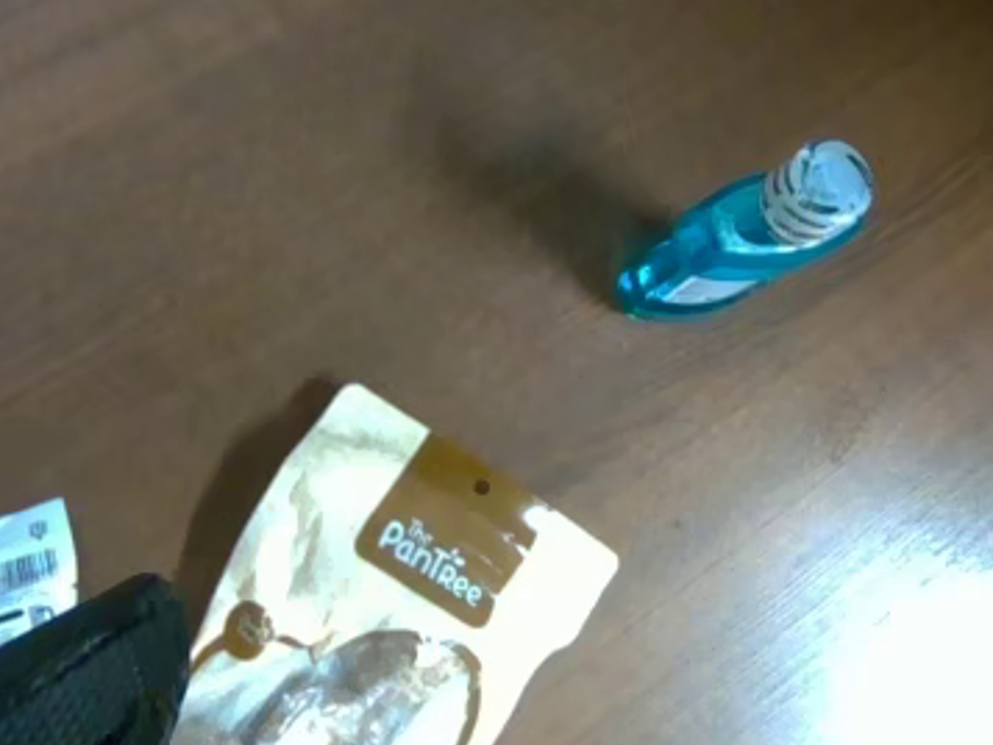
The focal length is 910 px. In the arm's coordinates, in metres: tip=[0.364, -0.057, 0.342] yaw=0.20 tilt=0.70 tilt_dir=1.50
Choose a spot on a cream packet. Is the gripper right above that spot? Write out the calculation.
Cream packet: at (415, 579)
Going straight down, the gripper lands at: (458, 541)
Offset right in the image: about -0.017 m
Offset up in the image: about -0.016 m
Image right, in the arm's axes = (cos(yaw), sin(yaw)) = (cos(0.20), sin(0.20)) = (0.980, 0.199)
Image up, in the arm's axes = (-sin(yaw), cos(yaw)) = (-0.199, 0.980)
Move = offset right * image right + offset up * image up = -0.017 * (0.980, 0.199) + (-0.016) * (-0.199, 0.980) = (-0.013, -0.019) m
Target = tip + move = (0.364, -0.057) + (-0.013, -0.019) = (0.351, -0.076) m
Distance to move = sqrt((-0.013)^2 + (-0.019)^2) = 0.023 m
Lined up (within 0.02 m)? 0.023 >= 0.02, so no
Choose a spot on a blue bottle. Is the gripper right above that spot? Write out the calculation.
Blue bottle: at (785, 215)
Going straight down, the gripper lands at: (458, 541)
Offset right in the image: about 0.106 m
Offset up in the image: about 0.118 m
Image right, in the arm's axes = (cos(yaw), sin(yaw)) = (cos(0.20), sin(0.20)) = (0.980, 0.199)
Image up, in the arm's axes = (-sin(yaw), cos(yaw)) = (-0.199, 0.980)
Move = offset right * image right + offset up * image up = 0.106 * (0.980, 0.199) + 0.118 * (-0.199, 0.980) = (0.080, 0.137) m
Target = tip + move = (0.364, -0.057) + (0.080, 0.137) = (0.444, 0.080) m
Distance to move = sqrt(0.080^2 + 0.137^2) = 0.159 m
Lined up (within 0.02 m)? 0.159 >= 0.02, so no
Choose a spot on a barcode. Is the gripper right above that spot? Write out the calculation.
Barcode: at (26, 568)
Going straight down, the gripper lands at: (458, 541)
Offset right in the image: about -0.178 m
Offset up in the image: about -0.013 m
Image right, in the arm's axes = (cos(yaw), sin(yaw)) = (cos(0.20), sin(0.20)) = (0.980, 0.199)
Image up, in the arm's axes = (-sin(yaw), cos(yaw)) = (-0.199, 0.980)
Move = offset right * image right + offset up * image up = -0.178 * (0.980, 0.199) + (-0.013) * (-0.199, 0.980) = (-0.172, -0.048) m
Target = tip + move = (0.364, -0.057) + (-0.172, -0.048) = (0.192, -0.105) m
Distance to move = sqrt((-0.172)^2 + (-0.048)^2) = 0.179 m
Lined up (within 0.02 m)? 0.179 >= 0.02, so no
